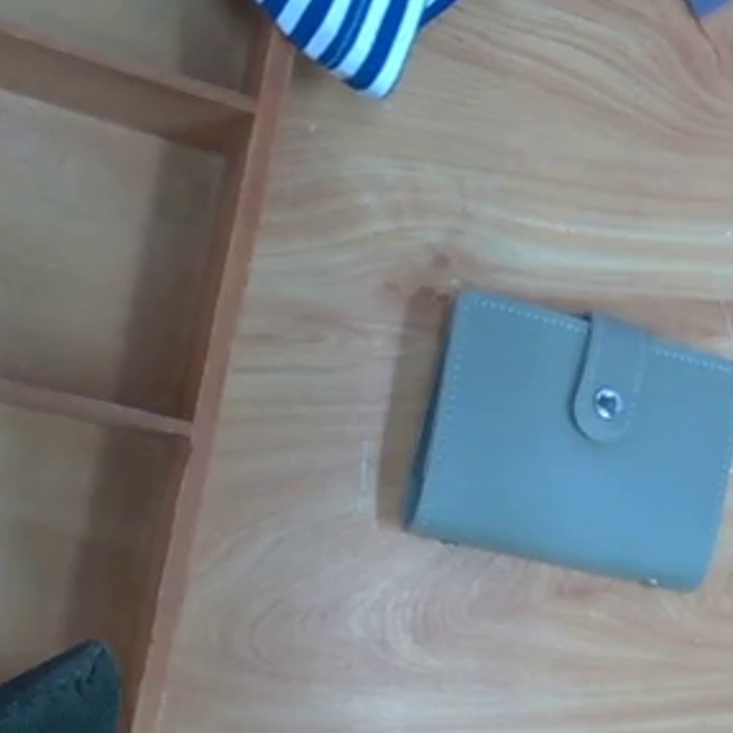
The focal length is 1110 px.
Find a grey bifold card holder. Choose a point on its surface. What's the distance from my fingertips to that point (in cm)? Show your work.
Where the fingertips would meet: pixel (438, 665), depth ≈ 14.9 cm
Grey bifold card holder: pixel (586, 412), depth ≈ 34.3 cm
Ahead = object depth − fingertip depth = 34.3 − 14.9 = 19.4 cm
Right of the fingertips ≈ 4.5 cm
Down from the fingertips ≈ -5.4 cm
Straight-line distance = √(ahead² + right² + down²) = √(19.4² + 4.5² + (-5.4)²) = 20.6 cm
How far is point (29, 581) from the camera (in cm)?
31.2
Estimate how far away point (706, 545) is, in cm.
36.5
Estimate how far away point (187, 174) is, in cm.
32.1
